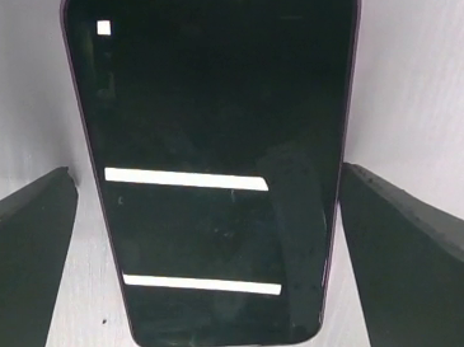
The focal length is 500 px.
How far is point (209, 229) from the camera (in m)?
0.153
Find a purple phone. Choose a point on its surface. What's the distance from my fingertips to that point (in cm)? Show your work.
Where the fingertips would meet: pixel (206, 176), depth: about 14.9 cm
Purple phone: pixel (214, 62), depth: about 12.4 cm
Ahead = object depth - fingertip depth = 12.4 - 14.9 = -2.5 cm
Right of the fingertips: about 0.2 cm
Down from the fingertips: about -3.1 cm
Distance = sqrt(ahead^2 + right^2 + down^2) = sqrt((-2.5)^2 + 0.2^2 + (-3.1)^2) = 4.0 cm
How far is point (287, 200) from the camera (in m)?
0.148
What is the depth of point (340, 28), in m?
0.120
